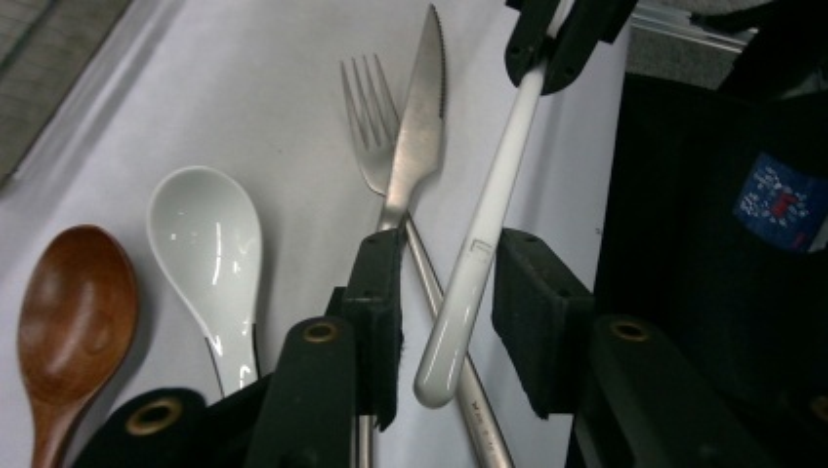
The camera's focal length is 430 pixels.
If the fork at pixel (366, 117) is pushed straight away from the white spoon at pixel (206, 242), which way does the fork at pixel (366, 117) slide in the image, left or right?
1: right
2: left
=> 1
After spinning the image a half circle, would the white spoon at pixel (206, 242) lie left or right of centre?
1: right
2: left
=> 1
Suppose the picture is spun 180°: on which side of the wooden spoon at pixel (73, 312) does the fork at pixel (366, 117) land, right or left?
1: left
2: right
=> 1
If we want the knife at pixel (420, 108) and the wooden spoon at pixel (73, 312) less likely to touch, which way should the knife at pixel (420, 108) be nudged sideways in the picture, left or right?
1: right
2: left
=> 1
